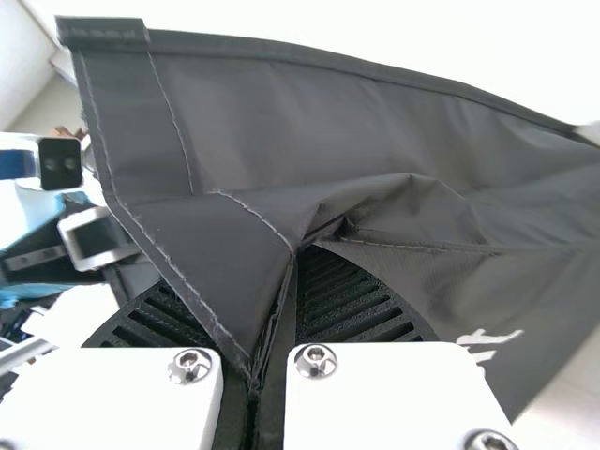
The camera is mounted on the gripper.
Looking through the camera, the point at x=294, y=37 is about 0.555 m away.
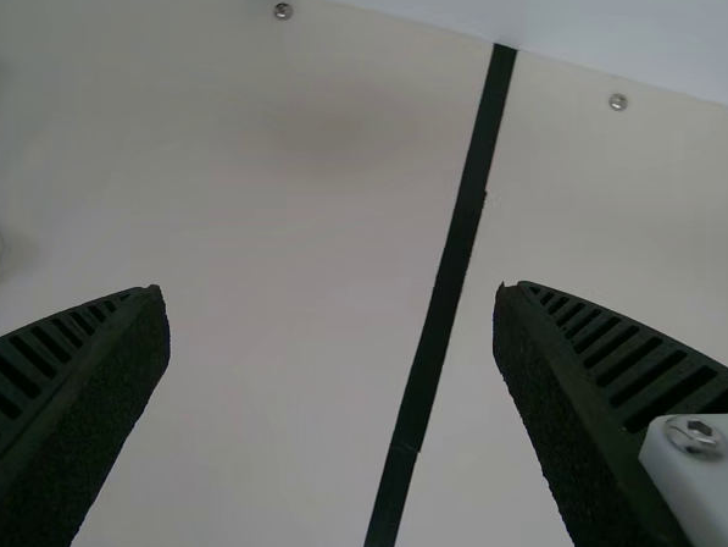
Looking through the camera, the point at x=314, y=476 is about 0.299 m away.
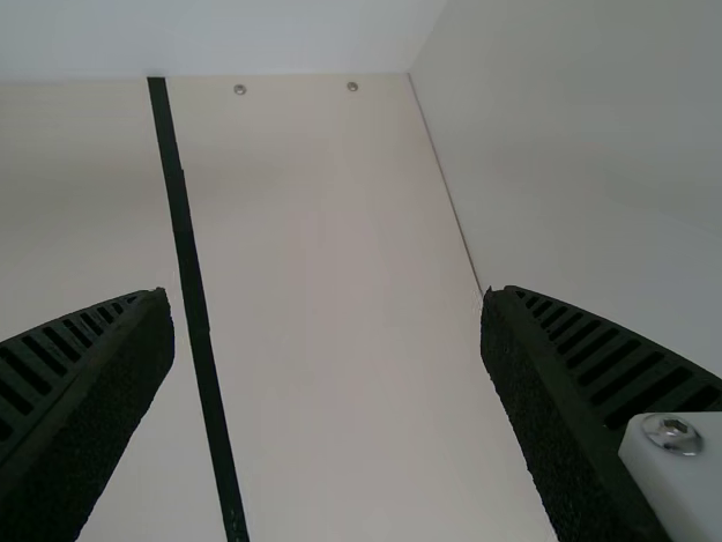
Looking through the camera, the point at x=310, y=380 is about 0.444 m away.
